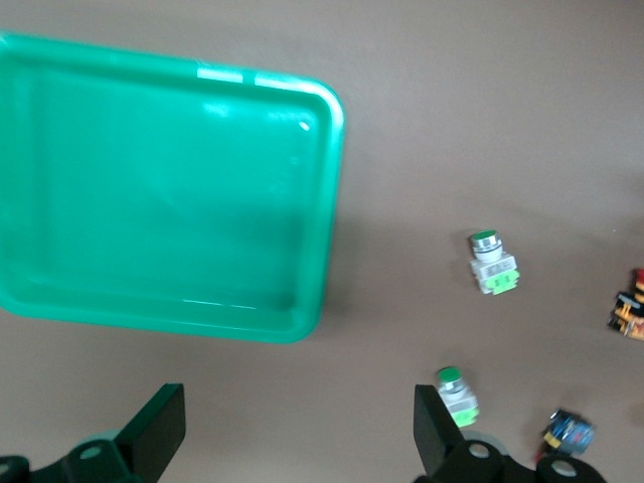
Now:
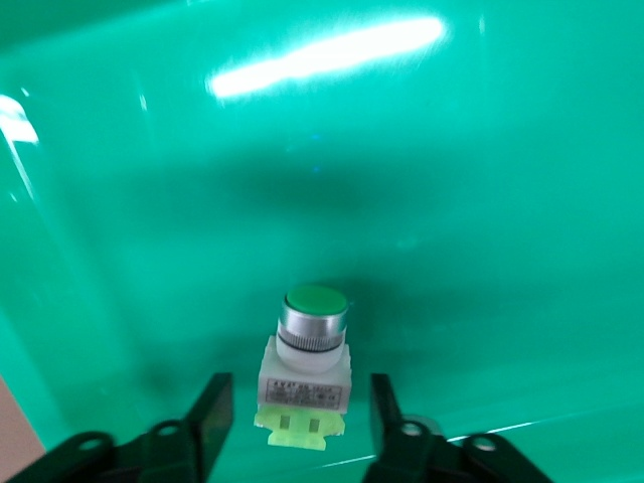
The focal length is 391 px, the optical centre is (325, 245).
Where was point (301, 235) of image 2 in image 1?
[129, 184]
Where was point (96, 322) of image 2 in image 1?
[29, 186]
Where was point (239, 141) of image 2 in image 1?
[116, 139]
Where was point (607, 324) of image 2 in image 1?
[242, 267]
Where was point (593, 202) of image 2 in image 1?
[244, 213]
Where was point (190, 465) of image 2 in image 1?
on the gripper
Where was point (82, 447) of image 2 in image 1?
on the gripper
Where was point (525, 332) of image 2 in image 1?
[209, 258]
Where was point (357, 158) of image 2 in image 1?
[159, 163]
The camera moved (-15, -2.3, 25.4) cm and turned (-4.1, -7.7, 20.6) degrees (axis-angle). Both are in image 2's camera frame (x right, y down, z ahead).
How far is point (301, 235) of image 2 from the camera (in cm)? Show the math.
In image 1: (129, 184)
Lens distortion: small
Without the rotation = (129, 184) rotated by (4.1, 7.7, -20.6) degrees = (176, 221)
Parallax in x = 176 - 301 = -125 px
Pixels from centre = 176 - 325 = -149 px
Depth = (focal length * move right - pixels from centre * move ahead) / parallax = (391 * (-15) - (-149) * 25.4) / (-125) = (-5865 - (-3784.6)) / (-125) = -2080.4 / (-125) = 16.6 cm
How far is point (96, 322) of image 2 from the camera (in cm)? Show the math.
In image 1: (29, 186)
Lens distortion: small
Without the rotation = (29, 186) rotated by (4.1, 7.7, -20.6) degrees = (96, 255)
Parallax in y = 255 - 322 = -67 px
Pixels from centre = 255 - 245 = 10 px
Depth = (focal length * move down - pixels from centre * move ahead) / parallax = (391 * (-2.3) - 10 * 25.4) / (-67) = (-899.3 - 254) / (-67) = -1153.3 / (-67) = 17.2 cm
